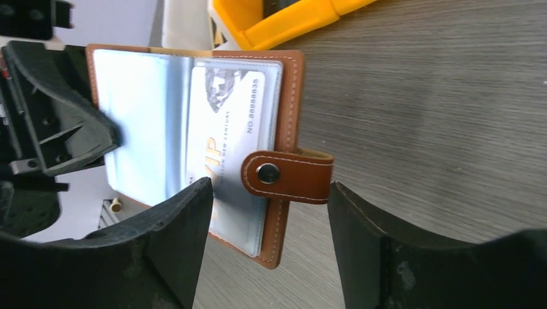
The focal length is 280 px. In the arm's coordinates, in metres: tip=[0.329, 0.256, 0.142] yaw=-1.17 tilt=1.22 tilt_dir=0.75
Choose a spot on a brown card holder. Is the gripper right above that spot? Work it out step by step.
Brown card holder: at (300, 185)
Where the gripper would land: (269, 186)
Gap right in the picture ≈ 0.028 m
Gap up in the picture ≈ -0.001 m
Picture right, in the arm's axes = (cos(yaw), sin(yaw)) = (cos(-1.17), sin(-1.17)) = (0.390, -0.921)
Picture up, in the arm's axes = (-sin(yaw), cos(yaw)) = (0.921, 0.390)
Move = gap right × picture right + gap up × picture up = 0.028 × (0.390, -0.921) + (-0.001) × (0.921, 0.390) = (0.010, -0.026) m
New position = tip + move = (0.329, 0.256) + (0.010, -0.026) = (0.339, 0.230) m
Length of the move = √(0.010² + (-0.026)²) = 0.028 m
Lined up (within 0.02 m)? 0.028 ≥ 0.02, so no
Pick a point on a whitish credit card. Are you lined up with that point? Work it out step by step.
Whitish credit card: at (226, 93)
Where the gripper would land: (269, 186)
Gap right in the picture ≈ -0.001 m
Gap up in the picture ≈ 0.045 m
Picture right, in the arm's axes = (cos(yaw), sin(yaw)) = (cos(-1.17), sin(-1.17)) = (0.390, -0.921)
Picture up, in the arm's axes = (-sin(yaw), cos(yaw)) = (0.921, 0.390)
Move = gap right × picture right + gap up × picture up = -0.001 × (0.390, -0.921) + 0.045 × (0.921, 0.390) = (0.041, 0.018) m
New position = tip + move = (0.329, 0.256) + (0.041, 0.018) = (0.370, 0.274) m
Length of the move = √(0.041² + 0.018²) = 0.045 m
Lined up (within 0.02 m)? 0.045 ≥ 0.02, so no
